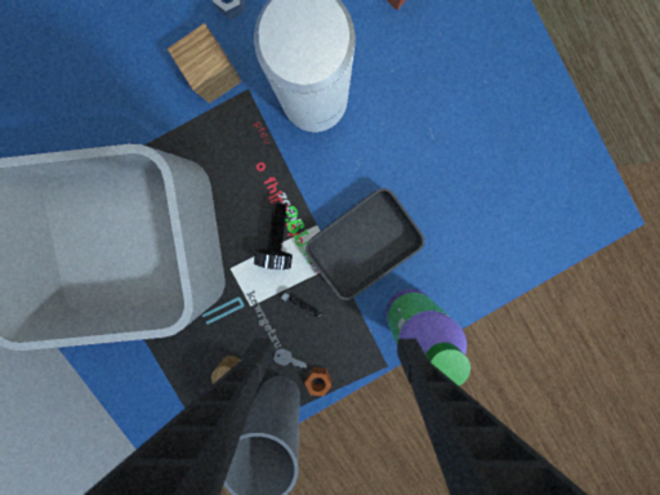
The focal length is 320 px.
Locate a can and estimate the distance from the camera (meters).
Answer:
(307, 58), 0.206 meters

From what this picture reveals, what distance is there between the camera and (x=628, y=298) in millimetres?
1070

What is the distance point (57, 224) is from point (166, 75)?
0.197 meters

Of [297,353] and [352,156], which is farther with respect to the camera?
[297,353]

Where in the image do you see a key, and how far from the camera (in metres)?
[288, 357], 0.357 metres

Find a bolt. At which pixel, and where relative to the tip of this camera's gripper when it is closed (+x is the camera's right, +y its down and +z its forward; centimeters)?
[275,244], offset (-5.6, -4.4, 18.8)

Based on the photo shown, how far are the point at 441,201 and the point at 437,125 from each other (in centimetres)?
7.7

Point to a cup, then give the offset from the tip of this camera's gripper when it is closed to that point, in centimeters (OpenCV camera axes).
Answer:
(266, 455), offset (-6.4, 16.2, 18.0)

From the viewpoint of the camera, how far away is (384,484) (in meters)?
1.170

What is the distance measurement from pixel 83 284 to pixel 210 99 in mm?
243

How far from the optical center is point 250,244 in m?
0.345

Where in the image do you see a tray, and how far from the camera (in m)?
[365,244], 0.340 m

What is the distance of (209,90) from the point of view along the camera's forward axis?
30.5cm

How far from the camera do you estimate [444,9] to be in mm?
313

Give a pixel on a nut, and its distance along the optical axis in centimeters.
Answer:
[317,388], 35.8 centimeters

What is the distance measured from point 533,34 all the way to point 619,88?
273mm

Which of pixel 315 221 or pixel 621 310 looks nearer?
pixel 315 221

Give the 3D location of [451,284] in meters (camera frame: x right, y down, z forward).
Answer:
(0.133, 0.040, 0.348)

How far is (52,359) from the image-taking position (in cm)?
57.5

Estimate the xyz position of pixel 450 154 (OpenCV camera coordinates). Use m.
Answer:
(0.125, -0.097, 0.331)

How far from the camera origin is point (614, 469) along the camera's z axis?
1153 mm

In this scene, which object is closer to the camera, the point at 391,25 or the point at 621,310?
the point at 391,25

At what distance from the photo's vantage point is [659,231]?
104.0cm
